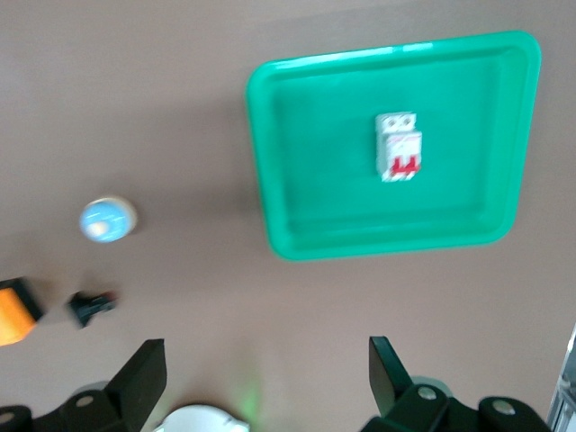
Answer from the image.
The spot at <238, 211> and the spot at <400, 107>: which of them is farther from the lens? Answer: spot at <238, 211>
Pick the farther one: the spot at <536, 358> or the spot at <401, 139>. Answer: spot at <536, 358>
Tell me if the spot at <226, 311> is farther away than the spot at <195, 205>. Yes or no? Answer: Yes.
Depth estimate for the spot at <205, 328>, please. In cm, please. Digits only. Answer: 59.0
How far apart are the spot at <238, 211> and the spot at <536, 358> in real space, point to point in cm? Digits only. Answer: 56.6
